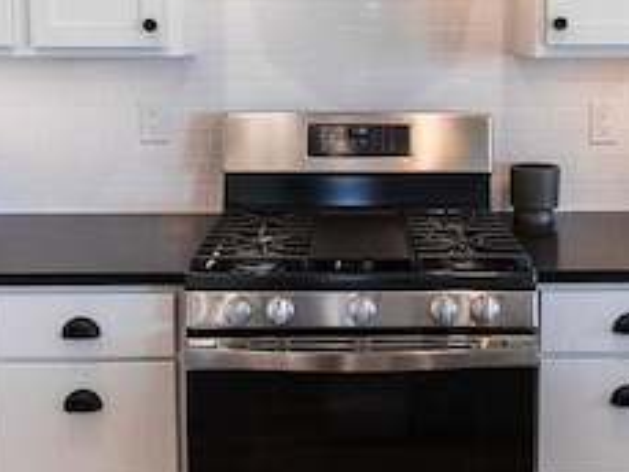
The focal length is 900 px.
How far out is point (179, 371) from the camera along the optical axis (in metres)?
2.14

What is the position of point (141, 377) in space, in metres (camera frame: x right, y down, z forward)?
(-0.38, 0.31, 2.15)

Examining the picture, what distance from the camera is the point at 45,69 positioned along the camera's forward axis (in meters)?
2.63

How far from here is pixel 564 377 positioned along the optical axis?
2.05 m

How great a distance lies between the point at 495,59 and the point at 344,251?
2.66ft

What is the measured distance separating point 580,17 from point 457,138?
1.67ft

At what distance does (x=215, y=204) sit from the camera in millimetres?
2689

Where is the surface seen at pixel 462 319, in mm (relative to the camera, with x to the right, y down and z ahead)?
(328, 179, 1980)

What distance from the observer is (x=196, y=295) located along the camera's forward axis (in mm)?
2027

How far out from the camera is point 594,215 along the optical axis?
2.54 m

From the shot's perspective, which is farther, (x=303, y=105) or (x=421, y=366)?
(x=303, y=105)

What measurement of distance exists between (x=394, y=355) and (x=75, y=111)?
4.08 ft

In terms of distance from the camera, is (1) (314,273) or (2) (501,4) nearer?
(1) (314,273)

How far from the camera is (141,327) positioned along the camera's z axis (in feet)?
6.96

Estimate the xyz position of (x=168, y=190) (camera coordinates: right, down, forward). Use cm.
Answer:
(-41, -14, 268)

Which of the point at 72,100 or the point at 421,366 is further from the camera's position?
the point at 72,100

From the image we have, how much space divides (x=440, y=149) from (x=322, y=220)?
0.39 metres

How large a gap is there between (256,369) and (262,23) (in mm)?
1034

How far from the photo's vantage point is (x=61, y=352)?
7.05 feet

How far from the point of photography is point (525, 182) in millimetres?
2432

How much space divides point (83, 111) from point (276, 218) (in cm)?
66
